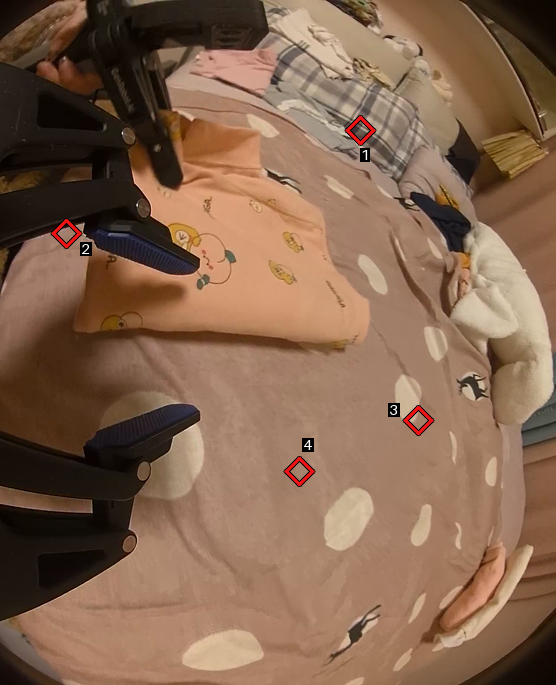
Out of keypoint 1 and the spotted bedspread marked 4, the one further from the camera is keypoint 1.
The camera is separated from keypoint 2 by 14.8 centimetres.
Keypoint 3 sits 31.5 centimetres from the camera.
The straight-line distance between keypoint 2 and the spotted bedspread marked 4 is 25.6 centimetres.
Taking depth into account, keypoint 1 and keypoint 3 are 81.1 centimetres apart.
